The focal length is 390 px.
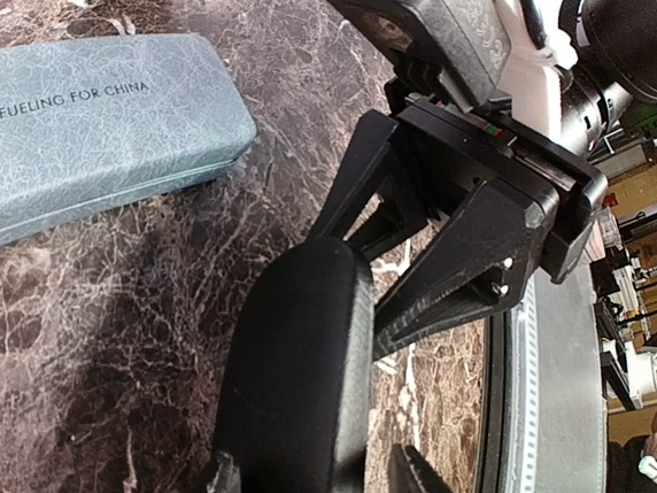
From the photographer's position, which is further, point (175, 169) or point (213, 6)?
point (213, 6)

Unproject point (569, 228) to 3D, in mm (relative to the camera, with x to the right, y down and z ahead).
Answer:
(85, -7, 121)

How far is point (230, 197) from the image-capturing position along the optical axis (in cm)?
18.9

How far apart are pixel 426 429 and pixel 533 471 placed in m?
0.190

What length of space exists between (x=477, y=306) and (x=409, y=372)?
0.102 meters

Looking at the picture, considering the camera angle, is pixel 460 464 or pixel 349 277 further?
pixel 460 464

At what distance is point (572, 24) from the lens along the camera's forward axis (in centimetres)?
13.3

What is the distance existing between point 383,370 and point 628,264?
4.420 metres

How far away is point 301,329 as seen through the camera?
10.9cm

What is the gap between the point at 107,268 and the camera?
0.136 metres

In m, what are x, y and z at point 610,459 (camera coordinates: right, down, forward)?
(0.689, 0.501, 0.686)

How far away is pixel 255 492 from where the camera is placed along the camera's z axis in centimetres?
8.8

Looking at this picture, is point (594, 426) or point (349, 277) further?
point (594, 426)

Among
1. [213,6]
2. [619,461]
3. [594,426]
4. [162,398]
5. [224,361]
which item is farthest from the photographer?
[619,461]

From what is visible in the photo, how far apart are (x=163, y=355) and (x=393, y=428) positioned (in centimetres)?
13.8

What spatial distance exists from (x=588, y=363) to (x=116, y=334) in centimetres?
69.5

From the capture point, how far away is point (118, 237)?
0.143m

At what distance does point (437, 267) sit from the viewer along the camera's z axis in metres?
0.121

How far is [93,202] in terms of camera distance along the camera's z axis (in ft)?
0.412

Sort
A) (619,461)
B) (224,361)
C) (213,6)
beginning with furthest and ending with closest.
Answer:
(619,461) → (213,6) → (224,361)

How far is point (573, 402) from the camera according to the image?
1.454ft

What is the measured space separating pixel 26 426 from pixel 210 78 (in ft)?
0.517

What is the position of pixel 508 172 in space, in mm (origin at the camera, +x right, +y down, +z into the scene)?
(58, -24, 118)
